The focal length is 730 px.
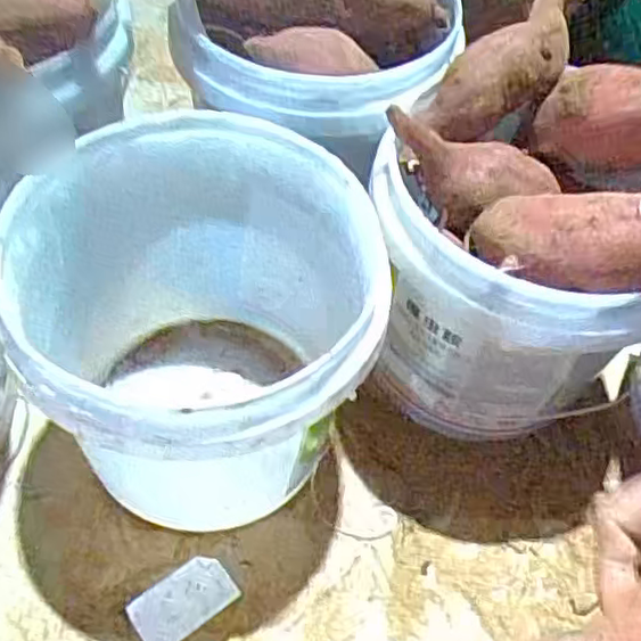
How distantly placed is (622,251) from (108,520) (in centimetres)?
36.1

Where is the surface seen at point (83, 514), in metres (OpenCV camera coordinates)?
(-0.161, 0.132, 0.493)

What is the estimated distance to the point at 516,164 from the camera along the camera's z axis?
456mm

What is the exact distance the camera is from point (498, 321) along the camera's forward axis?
1.311ft

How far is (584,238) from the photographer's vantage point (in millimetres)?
383

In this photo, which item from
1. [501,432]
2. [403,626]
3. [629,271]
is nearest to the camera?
[629,271]

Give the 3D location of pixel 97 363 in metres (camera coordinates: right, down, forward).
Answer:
(-0.168, 0.033, 0.548)

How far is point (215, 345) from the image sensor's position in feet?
1.89

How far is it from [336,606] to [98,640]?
0.489ft

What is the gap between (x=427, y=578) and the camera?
1.587 ft

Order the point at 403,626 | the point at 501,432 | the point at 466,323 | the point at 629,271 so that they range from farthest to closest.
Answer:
the point at 501,432, the point at 403,626, the point at 466,323, the point at 629,271

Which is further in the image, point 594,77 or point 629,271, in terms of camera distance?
point 594,77

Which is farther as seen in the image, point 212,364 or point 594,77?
point 212,364

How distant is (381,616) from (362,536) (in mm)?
53

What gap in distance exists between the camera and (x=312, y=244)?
481mm

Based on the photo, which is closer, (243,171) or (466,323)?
(466,323)

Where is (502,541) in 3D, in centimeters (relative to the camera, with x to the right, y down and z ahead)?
(12.5, 15.2, 50.5)

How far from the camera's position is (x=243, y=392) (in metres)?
0.55

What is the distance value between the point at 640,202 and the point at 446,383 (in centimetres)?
16.6

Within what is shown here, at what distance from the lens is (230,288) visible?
1.840ft

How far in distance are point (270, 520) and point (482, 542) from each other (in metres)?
0.15

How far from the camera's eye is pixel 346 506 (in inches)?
20.16

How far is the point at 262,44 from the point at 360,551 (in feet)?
1.11
